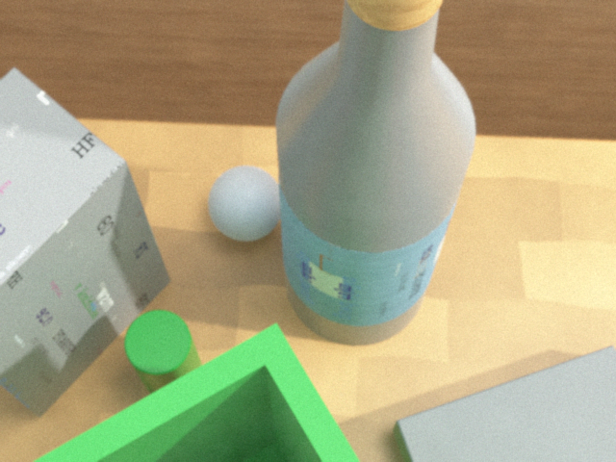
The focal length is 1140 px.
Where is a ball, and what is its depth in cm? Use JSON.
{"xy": [244, 203], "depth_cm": 57.9}
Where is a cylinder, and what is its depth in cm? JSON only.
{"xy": [160, 348], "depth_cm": 52.5}
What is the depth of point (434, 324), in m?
0.597
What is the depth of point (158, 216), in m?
0.618
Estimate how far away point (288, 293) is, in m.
0.591
